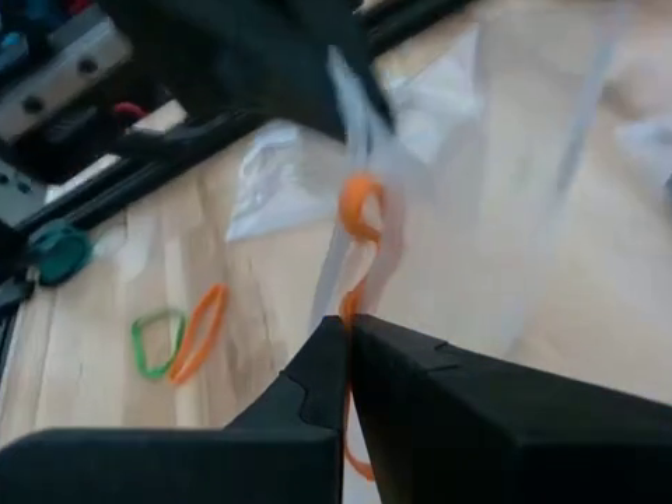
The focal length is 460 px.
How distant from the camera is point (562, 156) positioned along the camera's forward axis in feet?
1.006

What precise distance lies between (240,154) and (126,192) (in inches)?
5.34

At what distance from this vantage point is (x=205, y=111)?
14.5 centimetres

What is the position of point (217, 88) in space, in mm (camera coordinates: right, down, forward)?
(-37, -51, 140)

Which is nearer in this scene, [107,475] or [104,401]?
[107,475]

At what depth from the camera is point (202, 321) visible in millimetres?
338

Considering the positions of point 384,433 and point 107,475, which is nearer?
point 107,475

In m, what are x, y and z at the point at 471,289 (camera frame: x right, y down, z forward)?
(0.078, 0.022, 0.272)

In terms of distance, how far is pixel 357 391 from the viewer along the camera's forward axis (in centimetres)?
8.6

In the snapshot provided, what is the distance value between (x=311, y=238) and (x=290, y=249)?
0.018 m

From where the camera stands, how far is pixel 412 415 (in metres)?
0.063

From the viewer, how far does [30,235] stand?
1.615ft

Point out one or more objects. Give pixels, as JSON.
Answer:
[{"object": "orange rubber band", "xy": [359, 210]}]

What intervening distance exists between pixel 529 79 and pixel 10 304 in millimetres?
538

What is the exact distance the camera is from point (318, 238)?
345 millimetres

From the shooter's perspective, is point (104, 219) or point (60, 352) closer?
point (60, 352)

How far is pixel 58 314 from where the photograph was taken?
16.42 inches

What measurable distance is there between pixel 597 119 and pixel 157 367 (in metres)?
0.353
